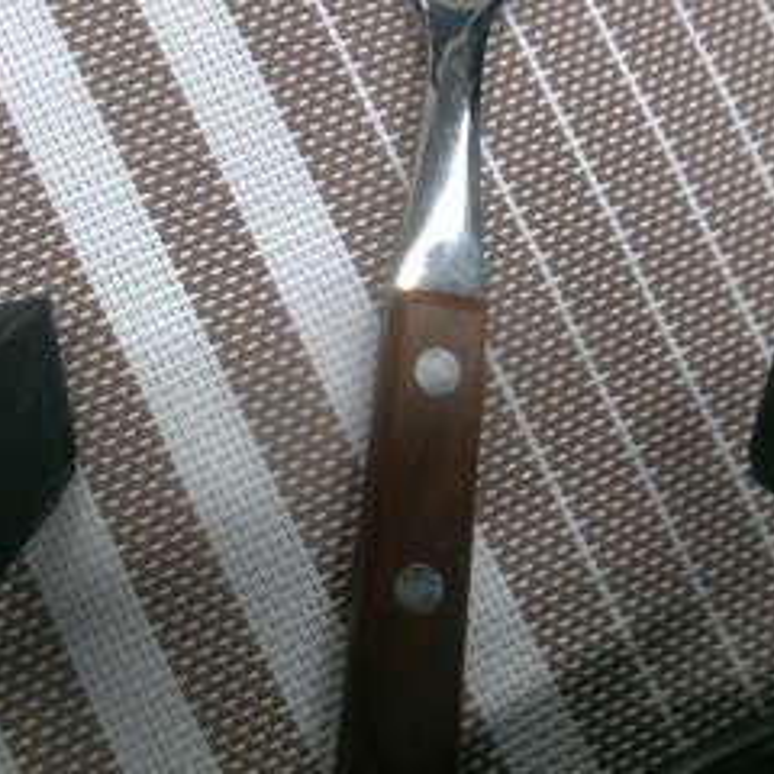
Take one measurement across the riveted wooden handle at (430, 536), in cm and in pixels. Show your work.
True size ≈ 1.2 cm
Edges: (360, 530), (469, 540)
Apparent size = √((469 - 360)² + (540 - 530)²) = 109 px
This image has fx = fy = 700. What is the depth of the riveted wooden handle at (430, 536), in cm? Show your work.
Distance from the camera = focal length · true size / apparent size = 700 · 1.2 / 109 = 7.7 cm
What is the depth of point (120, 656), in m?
0.088
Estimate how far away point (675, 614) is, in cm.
9.7
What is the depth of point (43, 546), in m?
0.088
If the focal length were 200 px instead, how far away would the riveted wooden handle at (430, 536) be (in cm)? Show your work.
Distance from the camera = focal length · true size / apparent size = 200 · 1.2 / 109 = 2.2 cm
